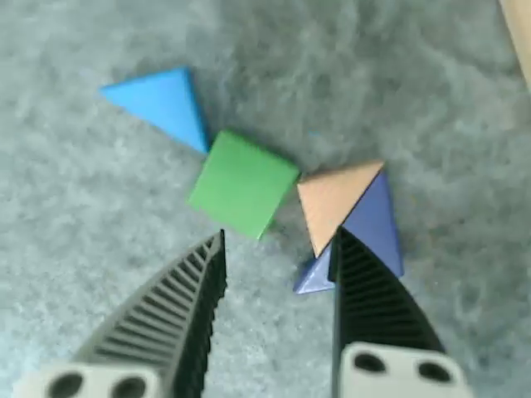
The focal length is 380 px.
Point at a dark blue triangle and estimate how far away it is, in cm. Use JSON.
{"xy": [375, 231], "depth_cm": 15.0}
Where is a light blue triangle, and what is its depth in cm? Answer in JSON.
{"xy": [162, 99], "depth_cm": 13.7}
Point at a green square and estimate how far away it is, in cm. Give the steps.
Position in the image: (242, 183)
Edge pixels: (205, 166), (279, 205)
Span in the image = √((279 - 205)² + (205 - 166)²) = 84 px
Actual span ≈ 3.3 cm
Depth = focal length · actual span / span in the image = 380 · 3.3 / 84 = 14.9 cm
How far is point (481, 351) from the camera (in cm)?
17.3
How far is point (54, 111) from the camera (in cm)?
14.9
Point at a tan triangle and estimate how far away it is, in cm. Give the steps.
Position in the image: (336, 200)
Edge pixels: (306, 178), (350, 210)
Span in the image = √((350 - 306)² + (210 - 178)²) = 54 px
Actual span ≈ 2.2 cm
Depth = focal length · actual span / span in the image = 380 · 2.2 / 54 = 15.5 cm
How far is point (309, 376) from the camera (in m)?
0.18
